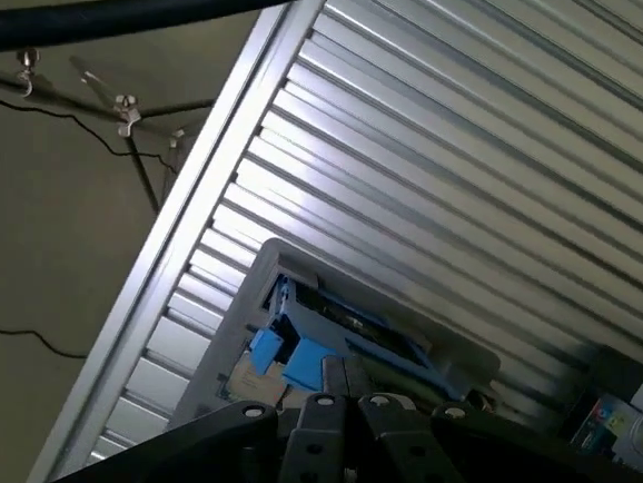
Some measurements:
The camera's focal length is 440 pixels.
[INFO] front-most of the disk at (307,352), the spot at pixel (16,294): disk at (307,352)
[INFO] estimated depth of the spot at pixel (299,79) (millimeters): 330
[INFO] measured depth of the spot at pixel (349,377) (millimeters): 131
[INFO] the spot at pixel (105,153) z-depth (millimeters): 1140
[INFO] the spot at pixel (639,350) z distance from camera (millimeters): 371
[INFO] farther from camera (the spot at pixel (38,258) vs the spot at pixel (508,178)): spot at pixel (38,258)
